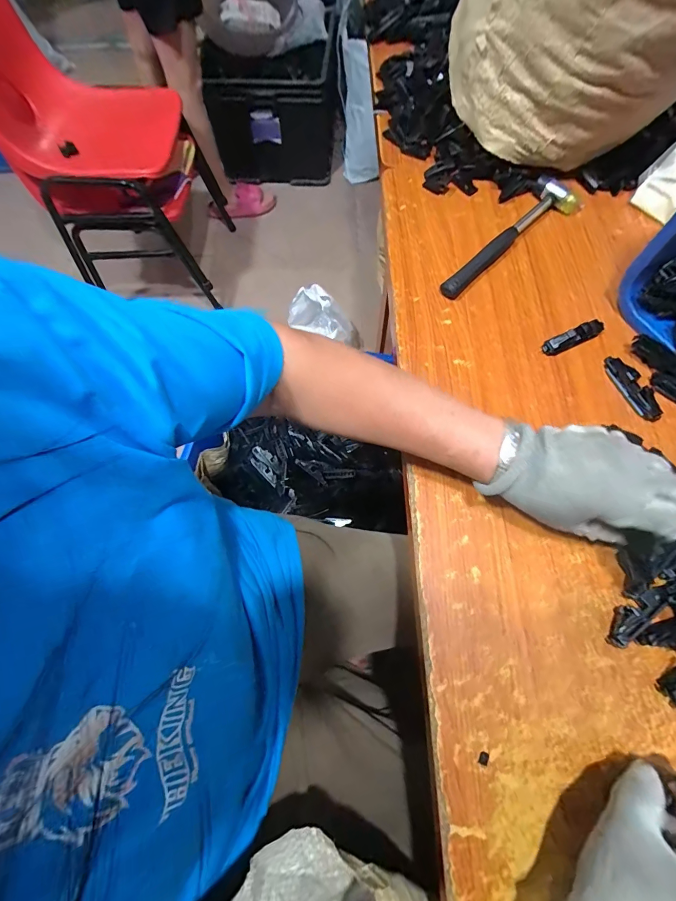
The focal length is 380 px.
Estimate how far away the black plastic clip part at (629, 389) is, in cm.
40.9
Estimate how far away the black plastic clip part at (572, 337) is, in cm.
43.5
